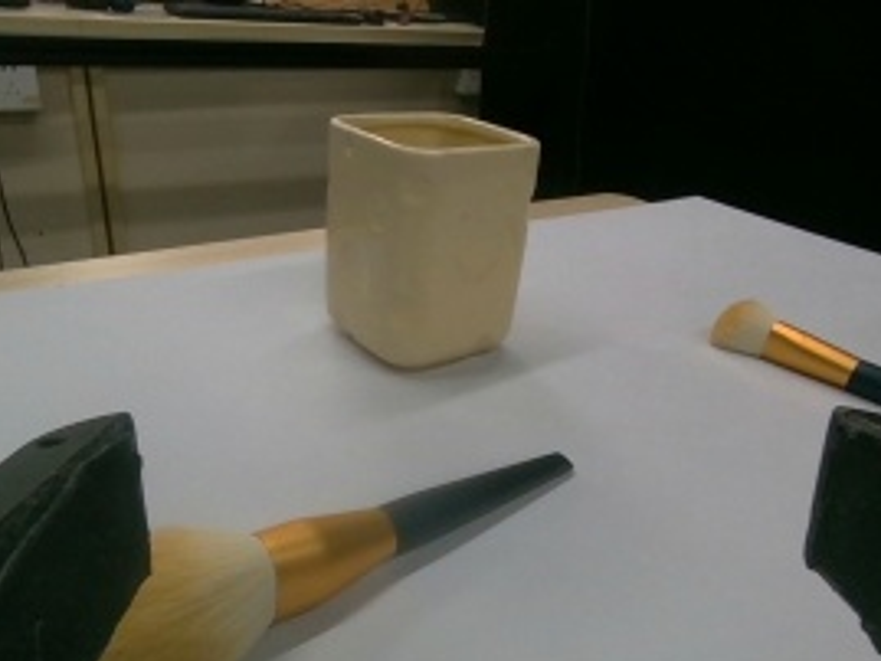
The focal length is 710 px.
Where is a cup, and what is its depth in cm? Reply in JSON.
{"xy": [433, 171], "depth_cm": 29.8}
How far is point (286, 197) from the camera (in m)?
1.674
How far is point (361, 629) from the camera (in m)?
0.212
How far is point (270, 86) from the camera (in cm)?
152.6
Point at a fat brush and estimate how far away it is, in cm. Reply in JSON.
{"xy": [234, 580], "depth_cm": 18.4}
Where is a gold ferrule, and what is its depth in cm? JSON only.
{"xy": [325, 548], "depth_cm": 21.1}
